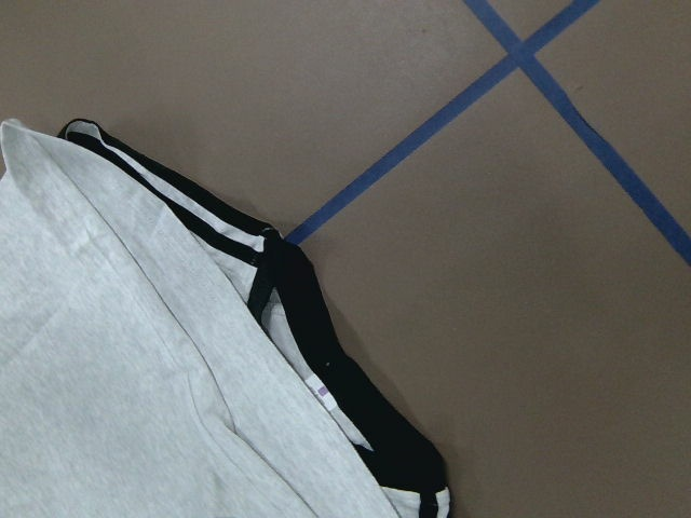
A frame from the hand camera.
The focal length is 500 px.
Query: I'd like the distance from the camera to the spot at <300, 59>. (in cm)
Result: About 34.0 centimetres
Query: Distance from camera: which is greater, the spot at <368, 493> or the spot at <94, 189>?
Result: The spot at <94, 189>
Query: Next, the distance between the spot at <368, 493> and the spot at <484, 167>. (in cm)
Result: About 21.2 centimetres
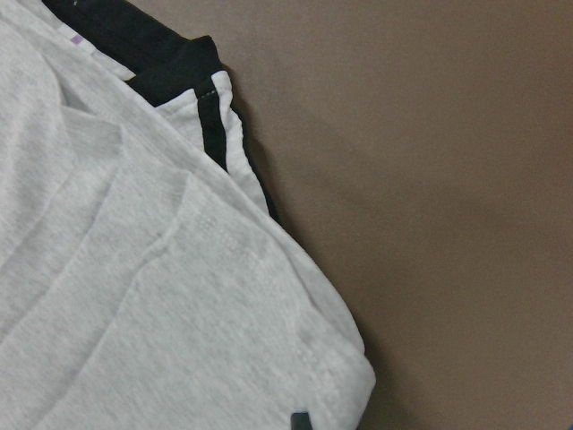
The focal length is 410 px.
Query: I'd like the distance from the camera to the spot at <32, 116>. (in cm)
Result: About 21.5 centimetres
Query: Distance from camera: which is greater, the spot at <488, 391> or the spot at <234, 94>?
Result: The spot at <234, 94>
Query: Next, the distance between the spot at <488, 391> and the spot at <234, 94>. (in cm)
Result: About 18.0 centimetres
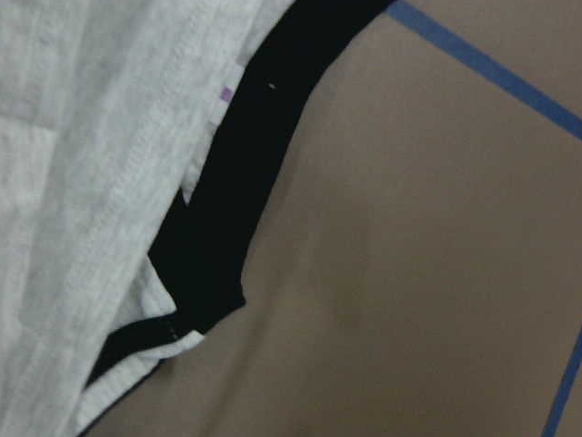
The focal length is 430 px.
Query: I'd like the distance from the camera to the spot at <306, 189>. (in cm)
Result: About 18.5 centimetres
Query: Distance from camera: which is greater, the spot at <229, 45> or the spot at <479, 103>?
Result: The spot at <479, 103>
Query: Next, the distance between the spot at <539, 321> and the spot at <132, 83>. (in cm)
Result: About 23.5 centimetres
